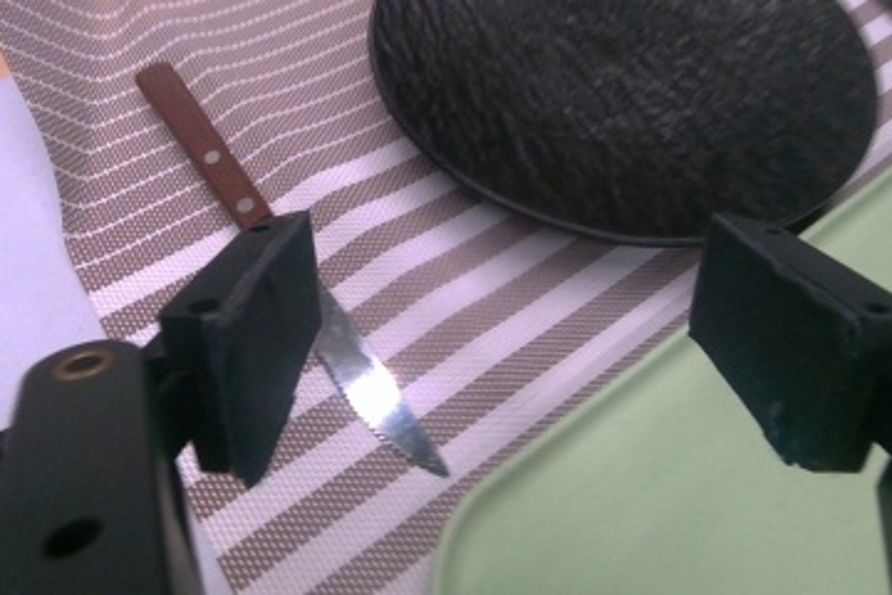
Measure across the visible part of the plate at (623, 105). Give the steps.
Real size ≈ 18.0 cm
Edge pixels: (397, 120), (875, 120)
Size in the image = 875 - 397 = 478 px
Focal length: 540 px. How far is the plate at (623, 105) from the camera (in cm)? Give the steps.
Depth = focal length · real size / size in the image = 540 · 18.0 / 478 = 20.3 cm
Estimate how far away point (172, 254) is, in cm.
19.3
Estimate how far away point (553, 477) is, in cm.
15.9
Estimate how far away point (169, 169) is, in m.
0.210
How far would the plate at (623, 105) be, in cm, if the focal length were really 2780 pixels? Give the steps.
Depth = focal length · real size / size in the image = 2780 · 18.0 / 478 = 104.7 cm
